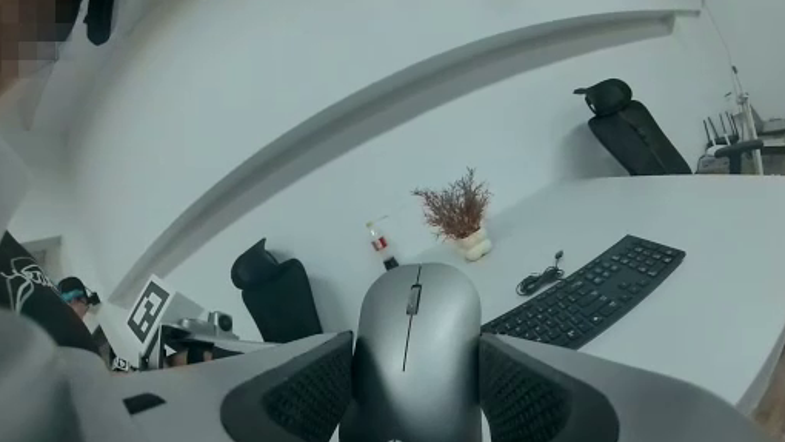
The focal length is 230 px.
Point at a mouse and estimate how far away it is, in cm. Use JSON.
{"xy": [411, 422], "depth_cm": 7.4}
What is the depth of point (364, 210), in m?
1.02
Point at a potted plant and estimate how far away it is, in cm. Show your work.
Location: (456, 208)
Endpoints: (434, 230), (487, 205)
Size in pixels = √((487 - 434)² + (230 - 205)²) = 59 px
Physical size ≈ 17.8 cm
Depth = focal length × physical size / size in pixels = 230 × 17.8 / 59 = 69.4 cm
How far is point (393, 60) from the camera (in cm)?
80.5
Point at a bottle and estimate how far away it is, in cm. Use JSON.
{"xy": [377, 239], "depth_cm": 100.8}
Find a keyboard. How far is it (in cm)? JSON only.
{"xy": [579, 307], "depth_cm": 28.9}
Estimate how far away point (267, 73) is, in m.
0.78
